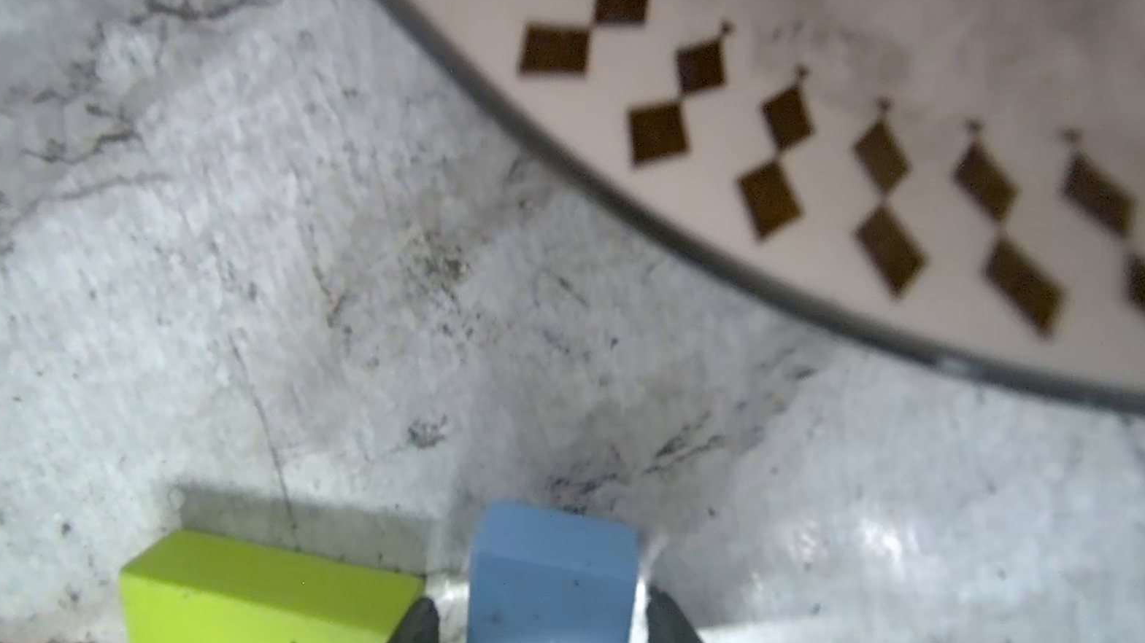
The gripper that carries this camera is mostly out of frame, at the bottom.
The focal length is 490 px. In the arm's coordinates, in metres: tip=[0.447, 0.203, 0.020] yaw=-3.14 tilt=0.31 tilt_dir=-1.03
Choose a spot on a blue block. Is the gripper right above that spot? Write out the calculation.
Blue block: at (552, 555)
Where the gripper would land: (547, 629)
Gap right in the picture ≈ 0.002 m
Gap up in the picture ≈ 0.021 m
Picture right, in the arm's axes = (cos(yaw), sin(yaw)) = (cos(-3.14), sin(-3.14)) = (-1.000, -0.002)
Picture up, in the arm's axes = (-sin(yaw), cos(yaw)) = (0.002, -1.000)
Move = gap right × picture right + gap up × picture up = 0.002 × (-1.000, -0.002) + 0.021 × (0.002, -1.000) = (-0.002, -0.021) m
Goal = tip + move = (0.447, 0.203) + (-0.002, -0.021) = (0.445, 0.182) m
Length of the move = √((-0.002)² + (-0.021)²) = 0.021 m
Lined up (within 0.02 m)? 0.021 ≥ 0.02, so no
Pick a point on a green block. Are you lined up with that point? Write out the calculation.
Green block: at (256, 623)
Where the gripper would land: (547, 629)
Gap right in the picture ≈ -0.055 m
Gap up in the picture ≈ 0.001 m
Picture right, in the arm's axes = (cos(yaw), sin(yaw)) = (cos(-3.14), sin(-3.14)) = (-1.000, -0.002)
Picture up, in the arm's axes = (-sin(yaw), cos(yaw)) = (0.002, -1.000)
Move = gap right × picture right + gap up × picture up = -0.055 × (-1.000, -0.002) + 0.001 × (0.002, -1.000) = (0.055, -0.001) m
Goal = tip + move = (0.447, 0.203) + (0.055, -0.001) = (0.502, 0.202) m
Length of the move = √(0.055² + (-0.001)²) = 0.055 m
Lined up (within 0.02 m)? 0.055 ≥ 0.02, so no
